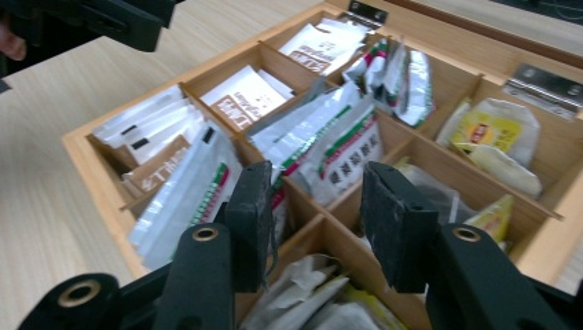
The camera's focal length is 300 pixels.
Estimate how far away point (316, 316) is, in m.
0.128
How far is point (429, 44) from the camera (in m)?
0.210
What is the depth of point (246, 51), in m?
0.226
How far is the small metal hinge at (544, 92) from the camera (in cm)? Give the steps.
Real size ≈ 1.9 cm
Edges: (539, 106), (553, 74)
Size in pixels = sqrt((553 - 539)^2 + (106 - 74)^2) = 35 px
Distance from the camera = focal length * real size / size in pixels = 300 * 1.9 / 35 = 16.3 cm
